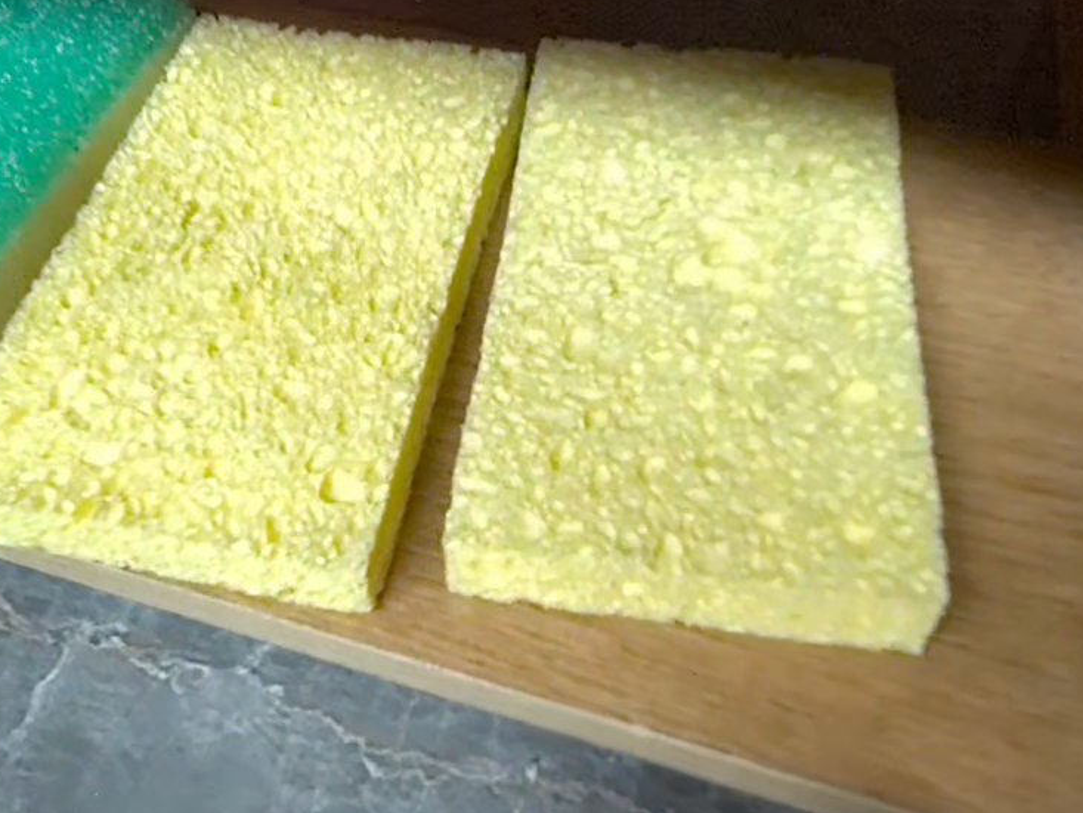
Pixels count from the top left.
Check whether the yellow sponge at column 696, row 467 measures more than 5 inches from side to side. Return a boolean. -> false
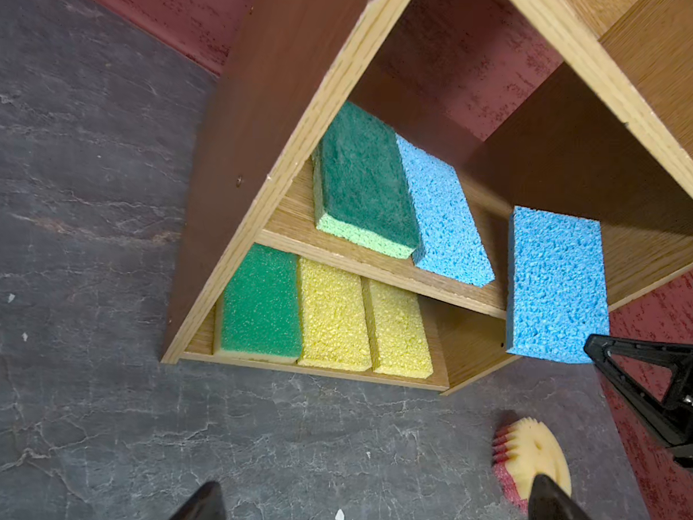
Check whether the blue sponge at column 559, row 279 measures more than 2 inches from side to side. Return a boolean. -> true
